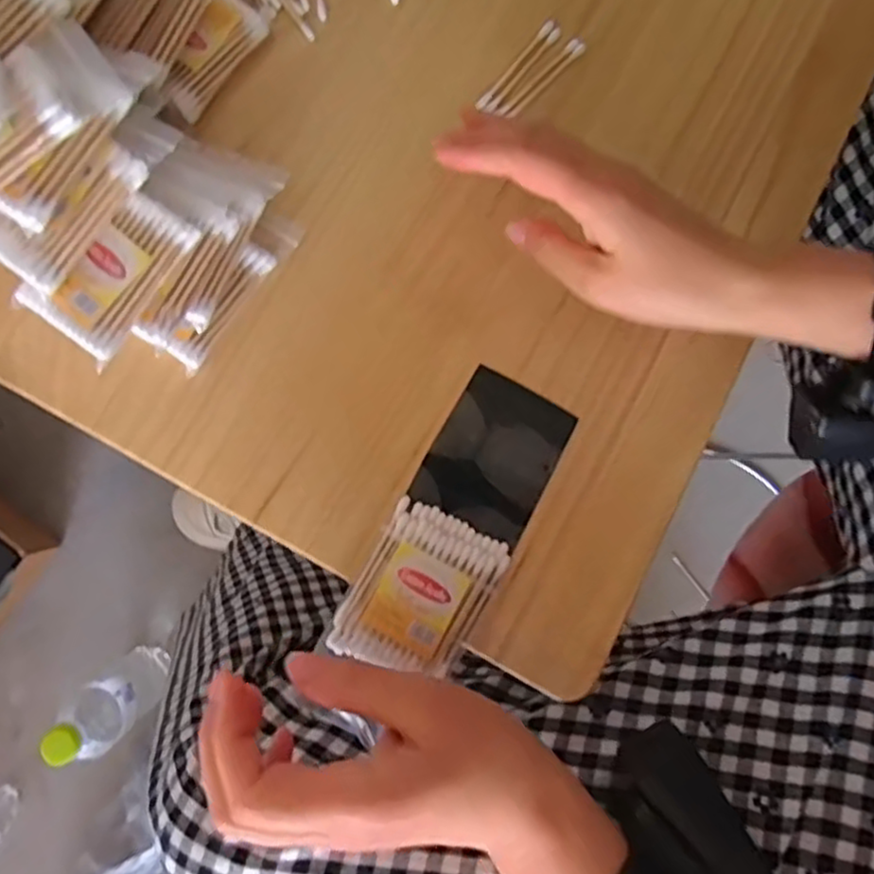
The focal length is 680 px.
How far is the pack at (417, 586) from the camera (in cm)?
34.0
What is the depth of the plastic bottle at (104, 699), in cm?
70.6
